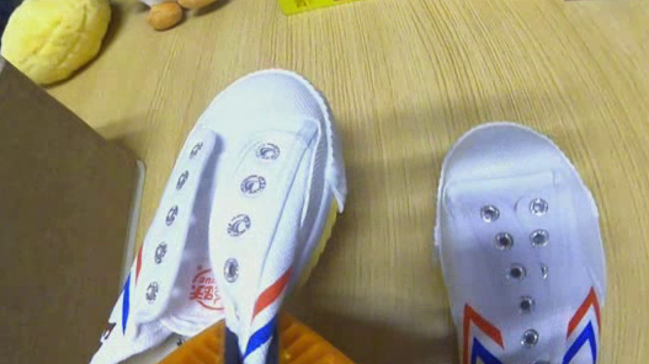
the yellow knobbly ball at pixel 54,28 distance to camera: 0.36 metres.
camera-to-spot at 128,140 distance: 0.34 metres.
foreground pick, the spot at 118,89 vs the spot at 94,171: The spot at 94,171.
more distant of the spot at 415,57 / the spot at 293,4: The spot at 293,4.
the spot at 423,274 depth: 0.22 metres.
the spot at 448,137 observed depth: 0.26 metres.
